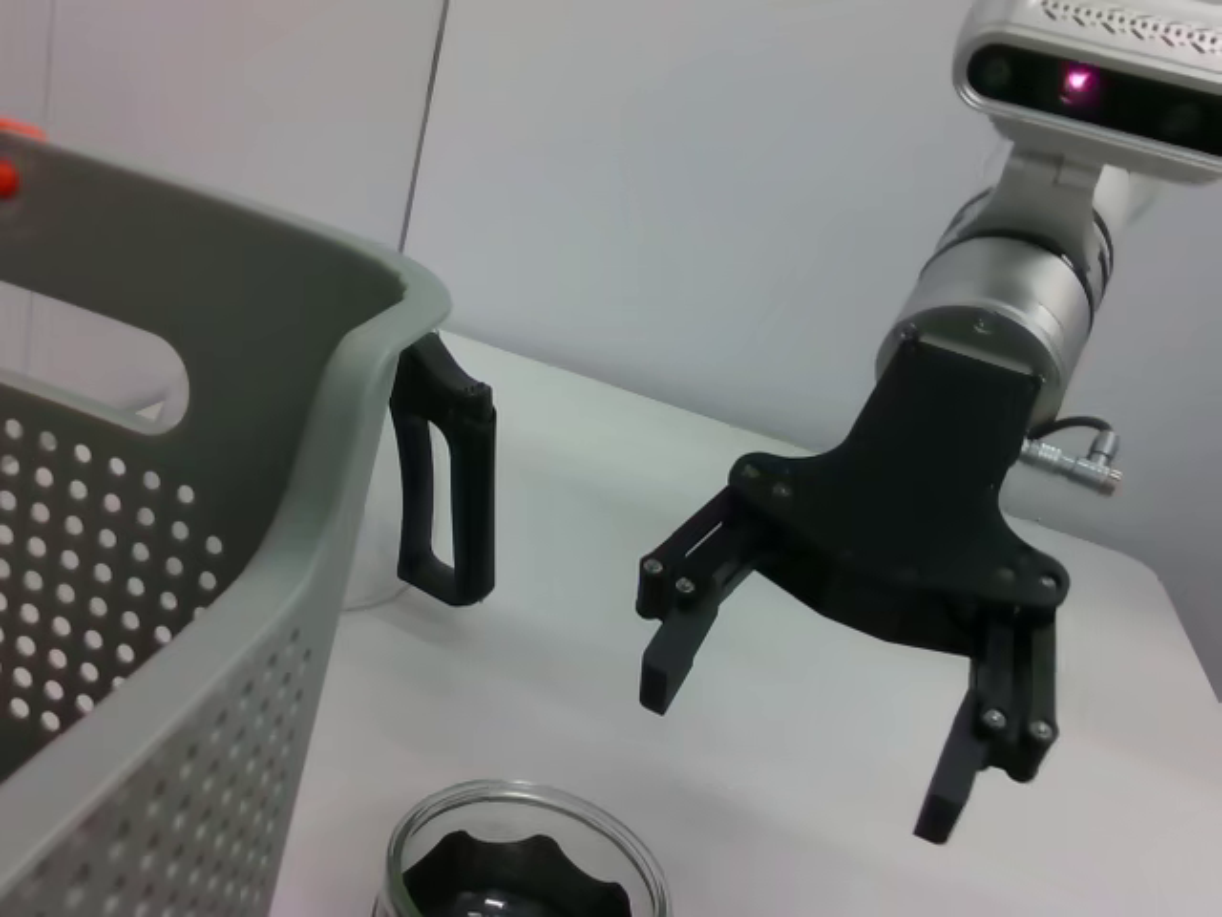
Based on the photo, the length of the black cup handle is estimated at 10.3 centimeters.
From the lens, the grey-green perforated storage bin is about 29.6 centimeters away.
